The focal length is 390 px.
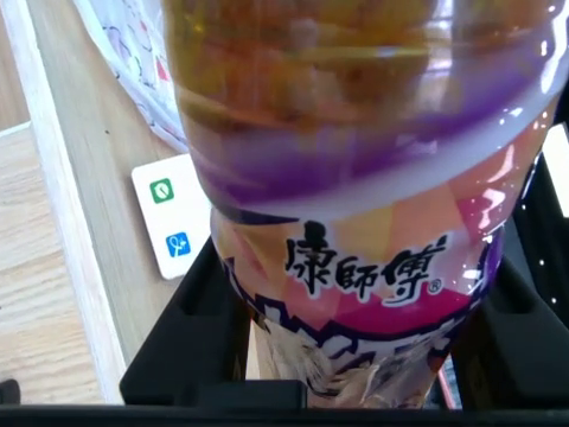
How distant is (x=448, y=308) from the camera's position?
2.89 inches

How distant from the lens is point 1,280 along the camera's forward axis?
27.2cm

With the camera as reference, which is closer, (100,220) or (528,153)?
(528,153)

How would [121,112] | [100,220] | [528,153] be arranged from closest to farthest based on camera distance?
[528,153], [100,220], [121,112]

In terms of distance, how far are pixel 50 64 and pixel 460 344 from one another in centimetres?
32.5

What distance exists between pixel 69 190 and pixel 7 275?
0.069m

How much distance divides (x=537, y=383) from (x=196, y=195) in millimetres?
294

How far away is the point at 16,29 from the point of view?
27.8cm

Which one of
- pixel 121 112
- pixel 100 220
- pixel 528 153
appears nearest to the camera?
pixel 528 153

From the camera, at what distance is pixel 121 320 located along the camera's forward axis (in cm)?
27.1

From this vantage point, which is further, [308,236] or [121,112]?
[121,112]

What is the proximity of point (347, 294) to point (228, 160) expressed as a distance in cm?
3.1

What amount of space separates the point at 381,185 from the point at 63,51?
1.111 ft

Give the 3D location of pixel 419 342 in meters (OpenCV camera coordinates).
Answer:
(0.027, 0.026, 0.077)

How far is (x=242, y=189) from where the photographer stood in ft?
0.216

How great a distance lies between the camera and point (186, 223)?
32.8cm

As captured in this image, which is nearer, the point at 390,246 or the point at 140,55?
the point at 390,246

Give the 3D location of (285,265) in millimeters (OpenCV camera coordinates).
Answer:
(0, 9, 69)

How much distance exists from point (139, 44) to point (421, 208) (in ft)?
1.513

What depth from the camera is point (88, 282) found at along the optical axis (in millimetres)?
262

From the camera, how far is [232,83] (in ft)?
0.190

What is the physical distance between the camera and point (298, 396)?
6.2 centimetres

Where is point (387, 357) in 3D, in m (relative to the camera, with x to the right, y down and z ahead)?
(0.021, 0.029, 0.078)
